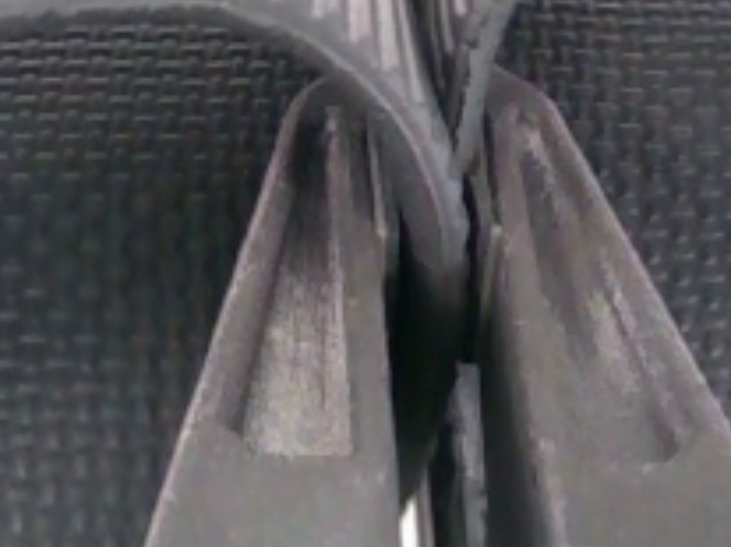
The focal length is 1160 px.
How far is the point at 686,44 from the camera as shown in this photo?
0.452 feet

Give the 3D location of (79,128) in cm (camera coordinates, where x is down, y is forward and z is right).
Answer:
(-1.7, 13.6, -3.4)

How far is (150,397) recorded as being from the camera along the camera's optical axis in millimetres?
128

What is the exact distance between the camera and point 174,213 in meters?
0.133

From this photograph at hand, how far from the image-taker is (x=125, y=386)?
12.9cm

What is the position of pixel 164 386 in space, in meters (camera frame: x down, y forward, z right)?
(0.012, 0.128, -0.022)

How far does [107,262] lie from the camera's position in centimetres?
13.3

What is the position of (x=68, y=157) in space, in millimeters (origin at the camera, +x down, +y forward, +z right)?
(-14, 136, -35)

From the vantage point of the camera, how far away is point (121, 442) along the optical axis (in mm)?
127

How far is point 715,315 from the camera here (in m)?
0.135

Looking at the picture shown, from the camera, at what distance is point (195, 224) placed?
0.133 m

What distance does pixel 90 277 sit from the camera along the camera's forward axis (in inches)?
5.22
